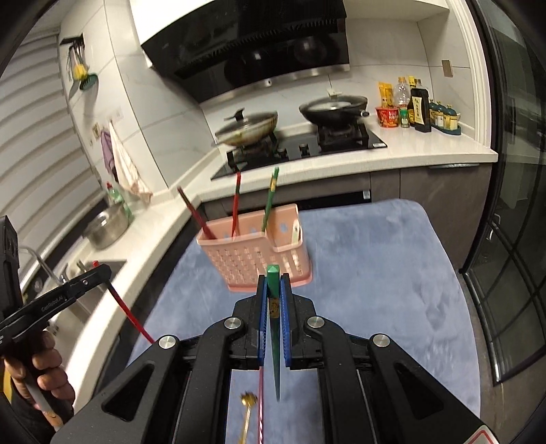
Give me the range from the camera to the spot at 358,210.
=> Roughly 53.1 centimeters
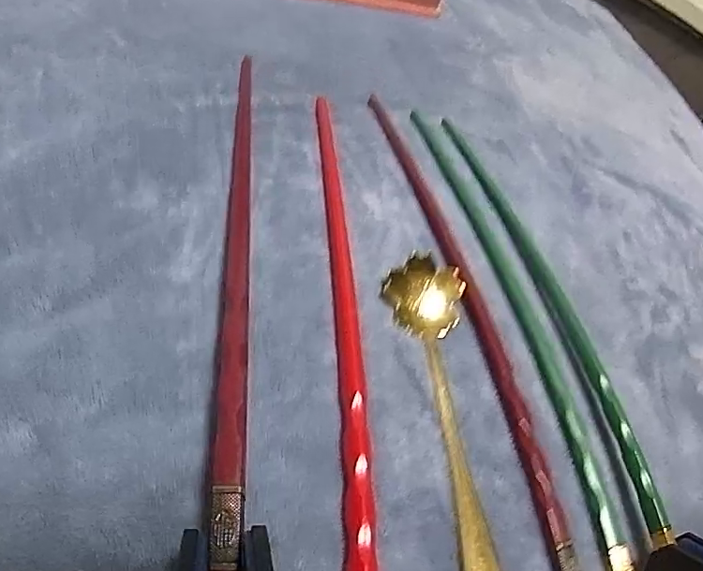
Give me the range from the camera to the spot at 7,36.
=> Roughly 22.4 centimeters
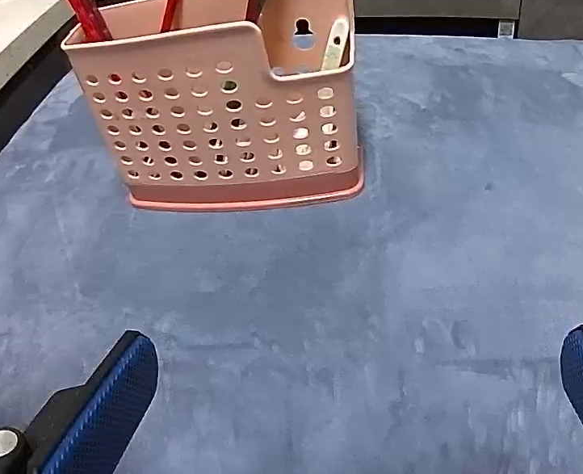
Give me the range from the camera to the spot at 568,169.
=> Roughly 33.9 centimeters
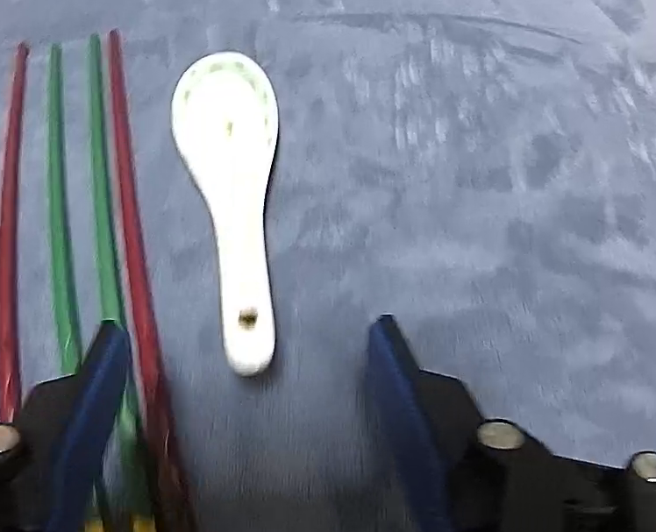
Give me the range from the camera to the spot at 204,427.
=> Roughly 15.5 centimeters
